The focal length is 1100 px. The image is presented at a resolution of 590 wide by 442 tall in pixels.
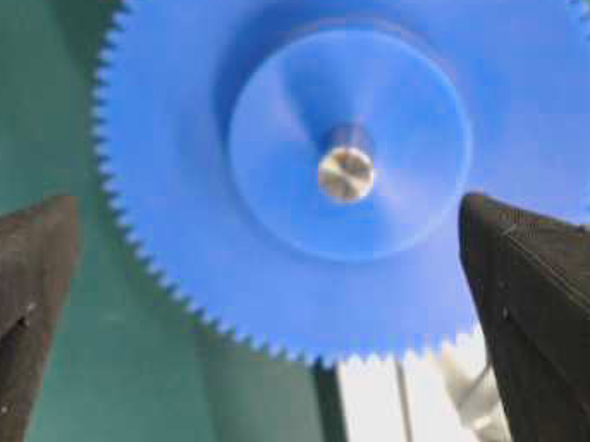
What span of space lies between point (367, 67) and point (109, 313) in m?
0.15

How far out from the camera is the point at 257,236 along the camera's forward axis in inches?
11.11

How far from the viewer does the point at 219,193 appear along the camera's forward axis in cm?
27.9

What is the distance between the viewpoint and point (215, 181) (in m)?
0.28

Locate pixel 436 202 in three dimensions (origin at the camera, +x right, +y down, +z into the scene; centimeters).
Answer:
(3.4, -0.5, 26.8)

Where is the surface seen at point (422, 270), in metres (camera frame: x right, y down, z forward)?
(0.033, 0.013, 0.283)

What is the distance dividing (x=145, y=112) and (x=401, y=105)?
0.06 meters

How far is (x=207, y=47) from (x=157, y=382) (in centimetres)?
14.1

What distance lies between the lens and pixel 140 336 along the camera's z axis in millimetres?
361

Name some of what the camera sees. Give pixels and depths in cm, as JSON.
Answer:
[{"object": "shaft", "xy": [346, 172], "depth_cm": 25.2}, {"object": "gear", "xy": [405, 126], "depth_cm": 26.1}]

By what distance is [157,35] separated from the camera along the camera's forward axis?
26.5 centimetres

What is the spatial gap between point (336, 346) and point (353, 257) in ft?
0.10

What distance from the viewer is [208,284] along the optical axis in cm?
29.2

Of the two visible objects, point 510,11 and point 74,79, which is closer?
point 510,11

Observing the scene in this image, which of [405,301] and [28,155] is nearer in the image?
[405,301]

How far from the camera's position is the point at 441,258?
0.920 ft

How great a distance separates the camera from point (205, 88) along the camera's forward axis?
0.27 meters
